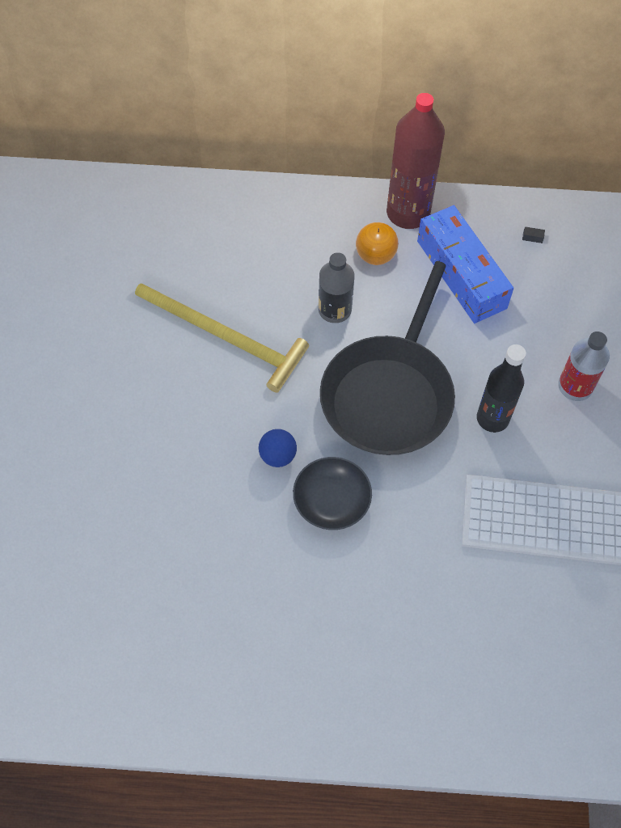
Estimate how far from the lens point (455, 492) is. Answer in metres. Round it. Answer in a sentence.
It's roughly 1.9 m from the lens.
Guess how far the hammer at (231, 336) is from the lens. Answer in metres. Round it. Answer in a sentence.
The depth is 2.0 m.
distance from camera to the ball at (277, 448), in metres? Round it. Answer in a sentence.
I'd estimate 1.8 m.
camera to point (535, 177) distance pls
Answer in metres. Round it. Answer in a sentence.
Point (535, 177) sits about 2.3 m away.
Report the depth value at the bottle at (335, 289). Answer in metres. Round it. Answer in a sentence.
It's roughly 1.9 m from the lens.
